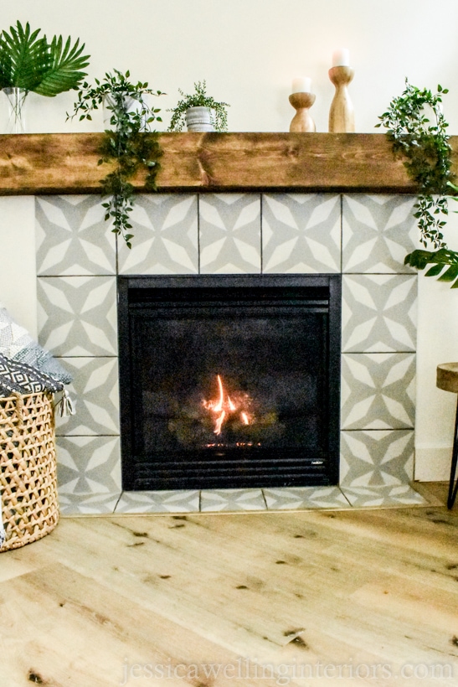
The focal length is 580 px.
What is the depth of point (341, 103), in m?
1.96
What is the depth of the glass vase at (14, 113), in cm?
188.9
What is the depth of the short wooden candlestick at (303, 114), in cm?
195.8
